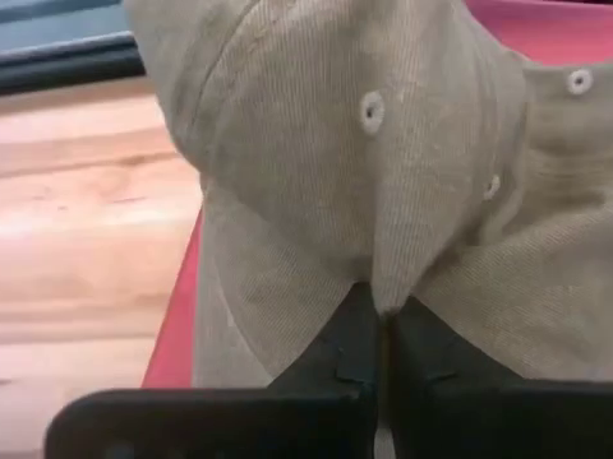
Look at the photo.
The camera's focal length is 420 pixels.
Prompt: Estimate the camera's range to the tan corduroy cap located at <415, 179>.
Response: 9.8 cm

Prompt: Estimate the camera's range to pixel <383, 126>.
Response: 10.0 cm

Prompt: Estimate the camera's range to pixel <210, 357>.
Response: 13.5 cm

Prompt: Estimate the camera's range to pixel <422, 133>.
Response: 9.8 cm

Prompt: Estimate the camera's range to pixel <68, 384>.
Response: 25.1 cm

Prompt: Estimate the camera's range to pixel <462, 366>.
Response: 6.2 cm

